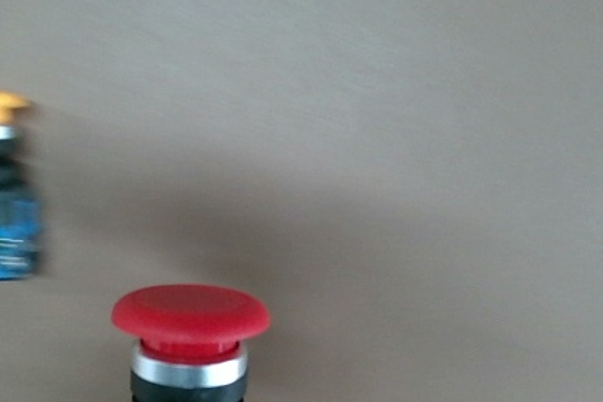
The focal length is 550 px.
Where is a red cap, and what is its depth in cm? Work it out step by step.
Pixel: (185, 321)
Opposite edges: (115, 324), (268, 324)
Size in pixels = 268 − 115 = 153 px
Actual size ≈ 4.0 cm
Depth = focal length × actual size / size in pixels = 550 × 4.0 / 153 = 14.4 cm
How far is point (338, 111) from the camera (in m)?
0.244
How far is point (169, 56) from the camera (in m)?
0.239
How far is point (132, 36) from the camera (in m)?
0.237
